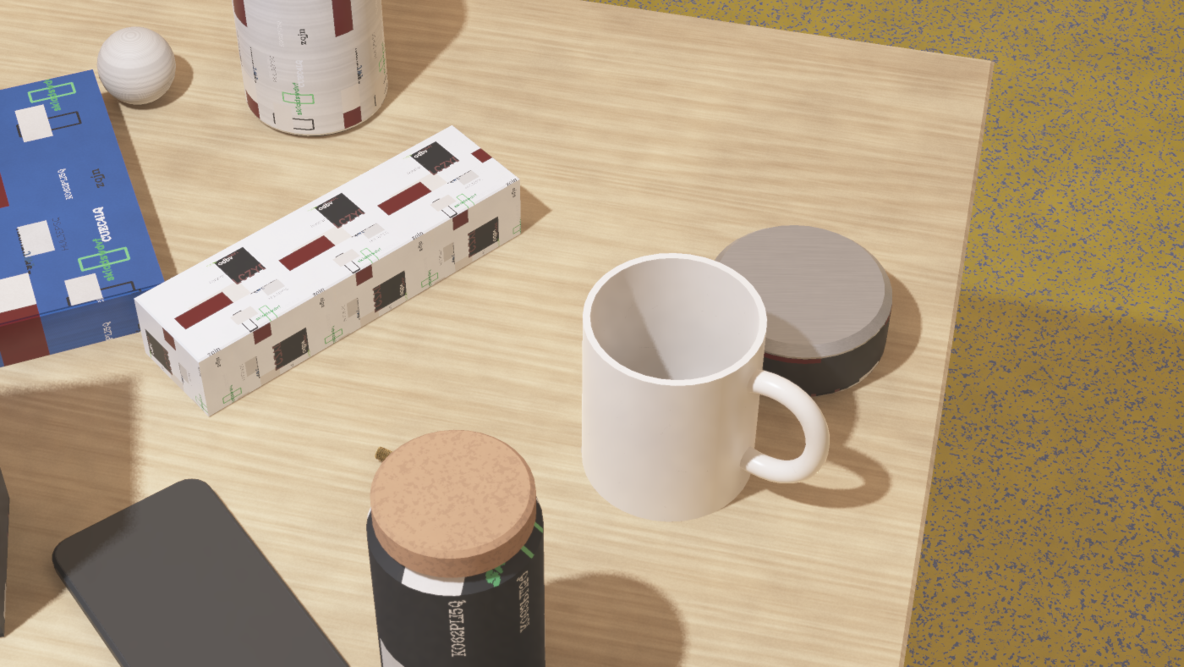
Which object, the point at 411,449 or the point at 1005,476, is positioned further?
the point at 1005,476

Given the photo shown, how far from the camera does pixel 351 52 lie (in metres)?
1.04

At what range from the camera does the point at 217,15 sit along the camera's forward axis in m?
1.14

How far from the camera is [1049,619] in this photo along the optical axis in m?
1.61

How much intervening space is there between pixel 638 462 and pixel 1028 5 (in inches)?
54.69

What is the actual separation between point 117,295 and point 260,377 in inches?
3.03

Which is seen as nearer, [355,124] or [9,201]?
[9,201]

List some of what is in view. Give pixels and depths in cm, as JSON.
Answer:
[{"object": "can", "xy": [816, 304], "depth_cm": 94.4}, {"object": "jar", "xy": [457, 554], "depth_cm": 72.9}]

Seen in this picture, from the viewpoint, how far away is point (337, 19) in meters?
1.02

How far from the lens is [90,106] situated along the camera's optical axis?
3.437 ft

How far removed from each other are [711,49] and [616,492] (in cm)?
31.9

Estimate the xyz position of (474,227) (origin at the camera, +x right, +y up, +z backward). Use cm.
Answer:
(-5.6, 5.0, -99.6)

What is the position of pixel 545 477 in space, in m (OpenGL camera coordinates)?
(-0.021, -0.063, -0.919)

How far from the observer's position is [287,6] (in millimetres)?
1008

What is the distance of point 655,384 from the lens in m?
0.84

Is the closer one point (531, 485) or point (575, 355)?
point (531, 485)

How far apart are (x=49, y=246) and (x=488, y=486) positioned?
329 millimetres

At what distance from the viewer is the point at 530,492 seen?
0.75 m
